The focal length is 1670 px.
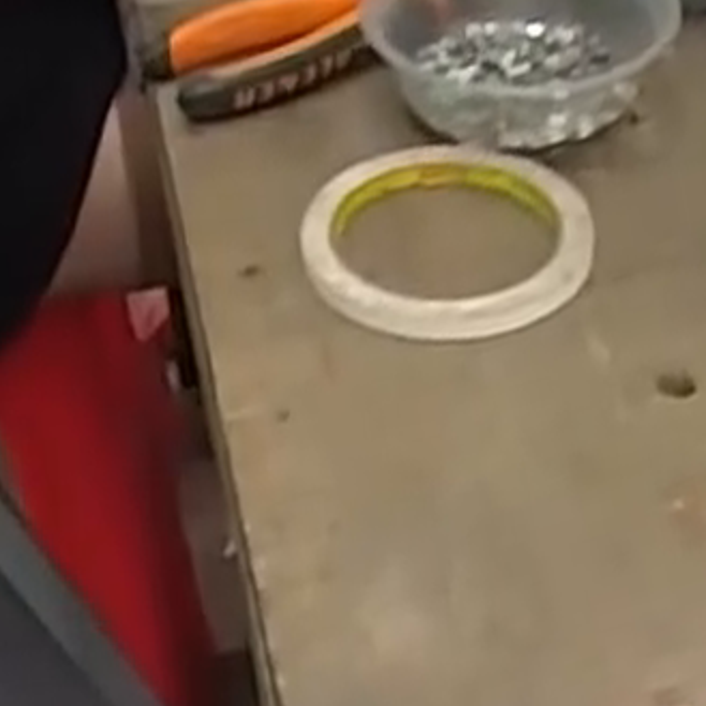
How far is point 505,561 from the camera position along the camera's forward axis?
0.461m

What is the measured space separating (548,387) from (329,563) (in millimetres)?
90

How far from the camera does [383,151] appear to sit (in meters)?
0.604

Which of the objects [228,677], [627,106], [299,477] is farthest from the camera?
[228,677]

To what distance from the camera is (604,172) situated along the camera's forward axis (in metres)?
0.598

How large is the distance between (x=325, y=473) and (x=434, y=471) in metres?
0.033

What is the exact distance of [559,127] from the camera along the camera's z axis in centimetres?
59.5

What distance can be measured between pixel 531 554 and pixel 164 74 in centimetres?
27.1

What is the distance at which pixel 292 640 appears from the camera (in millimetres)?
454

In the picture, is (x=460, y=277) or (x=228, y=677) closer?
(x=460, y=277)

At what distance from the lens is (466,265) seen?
0.553 metres

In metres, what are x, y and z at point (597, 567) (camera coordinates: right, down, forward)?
(0.068, 0.059, 0.462)

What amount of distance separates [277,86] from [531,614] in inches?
10.18

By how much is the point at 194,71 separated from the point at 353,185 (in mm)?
93

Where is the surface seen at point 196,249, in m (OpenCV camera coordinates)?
(-0.053, -0.035, 0.580)

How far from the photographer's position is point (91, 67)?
0.994m

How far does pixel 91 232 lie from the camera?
91.4 cm

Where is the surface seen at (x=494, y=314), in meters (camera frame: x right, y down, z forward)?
(0.045, -0.012, 0.535)

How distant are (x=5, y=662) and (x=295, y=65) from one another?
0.402 meters

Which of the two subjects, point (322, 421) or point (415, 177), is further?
point (415, 177)

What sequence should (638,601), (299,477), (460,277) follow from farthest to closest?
1. (460,277)
2. (299,477)
3. (638,601)

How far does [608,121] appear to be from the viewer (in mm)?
601

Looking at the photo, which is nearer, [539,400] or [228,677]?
[539,400]
